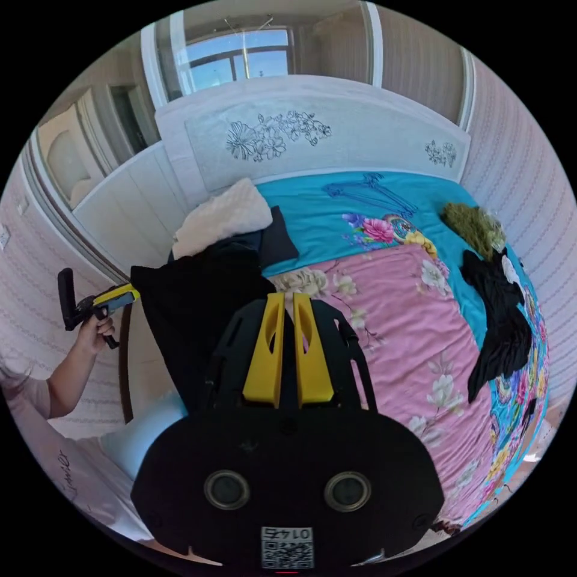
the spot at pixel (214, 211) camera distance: 513 millimetres
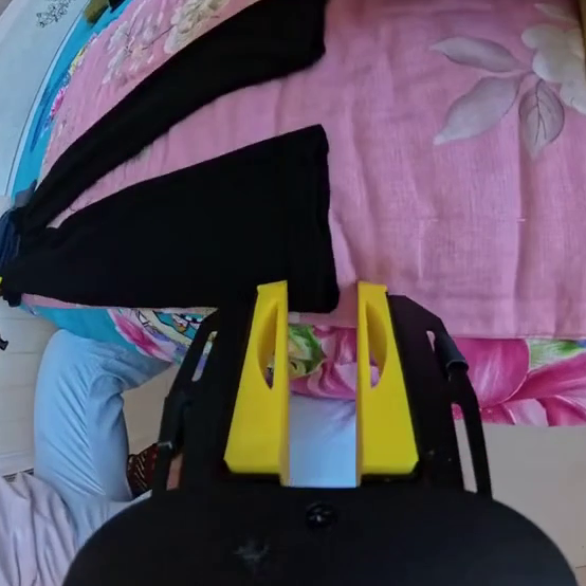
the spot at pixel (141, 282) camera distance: 301 millimetres
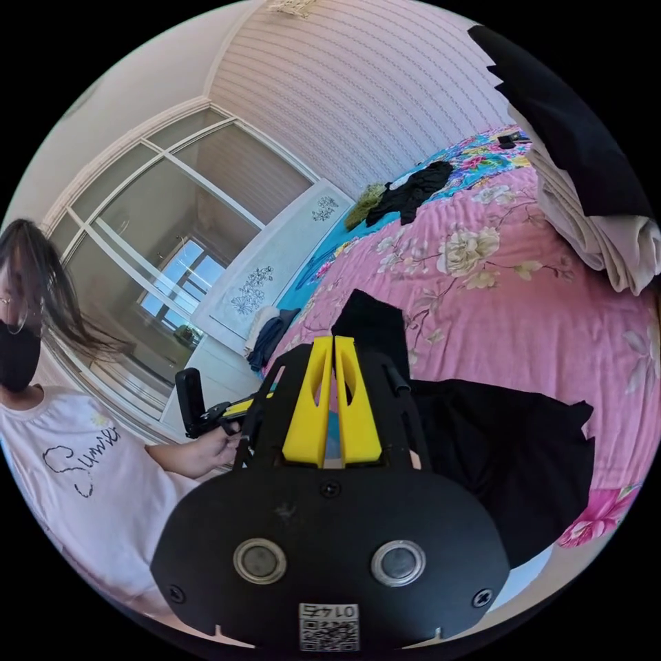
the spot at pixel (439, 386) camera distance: 272 millimetres
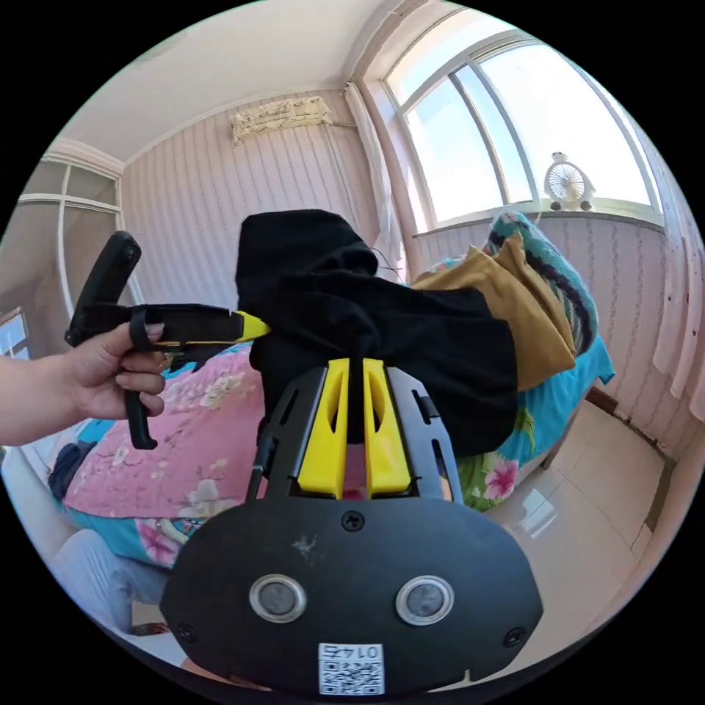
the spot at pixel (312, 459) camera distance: 66 millimetres
